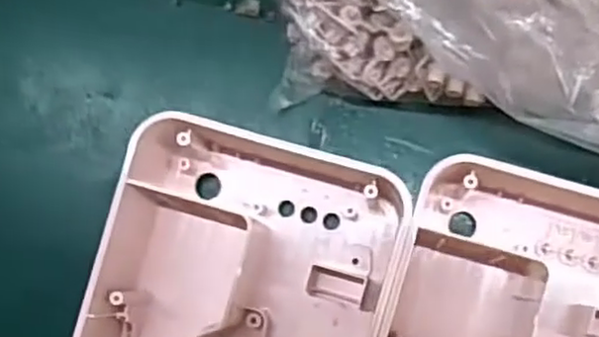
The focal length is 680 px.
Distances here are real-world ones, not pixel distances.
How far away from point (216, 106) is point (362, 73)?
2.42 inches

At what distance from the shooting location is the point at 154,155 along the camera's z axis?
10.48 inches

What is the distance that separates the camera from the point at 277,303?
0.258m

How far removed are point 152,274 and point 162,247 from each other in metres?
0.011

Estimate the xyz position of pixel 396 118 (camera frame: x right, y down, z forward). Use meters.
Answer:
(0.039, -0.019, 0.272)

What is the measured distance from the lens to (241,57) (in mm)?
280

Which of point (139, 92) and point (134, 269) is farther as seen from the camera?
point (139, 92)

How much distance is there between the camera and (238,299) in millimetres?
256

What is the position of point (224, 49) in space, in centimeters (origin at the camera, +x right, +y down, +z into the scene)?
(-3.0, -4.6, 28.2)

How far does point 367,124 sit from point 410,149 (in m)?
0.020

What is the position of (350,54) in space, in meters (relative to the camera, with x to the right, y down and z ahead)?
(0.019, -0.041, 0.253)

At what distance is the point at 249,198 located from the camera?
0.265 meters

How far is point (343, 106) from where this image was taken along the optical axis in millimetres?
273

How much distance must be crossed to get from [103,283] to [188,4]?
119 millimetres

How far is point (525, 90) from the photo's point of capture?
23.9 cm

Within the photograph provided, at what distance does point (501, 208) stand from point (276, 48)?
10.8cm

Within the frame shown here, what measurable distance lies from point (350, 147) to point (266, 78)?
43 mm

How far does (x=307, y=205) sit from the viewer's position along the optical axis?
0.862 feet

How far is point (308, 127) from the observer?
27.2 centimetres
